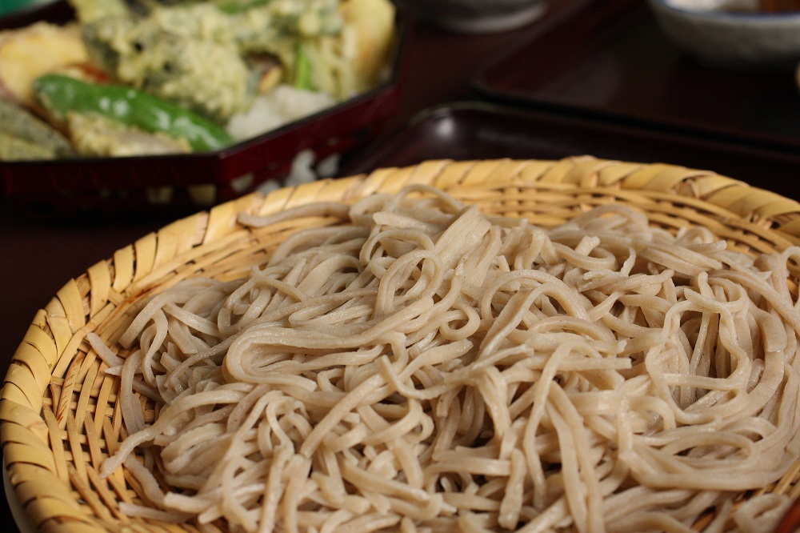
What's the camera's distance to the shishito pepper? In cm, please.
43.5 centimeters.
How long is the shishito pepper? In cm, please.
7.8 centimeters.
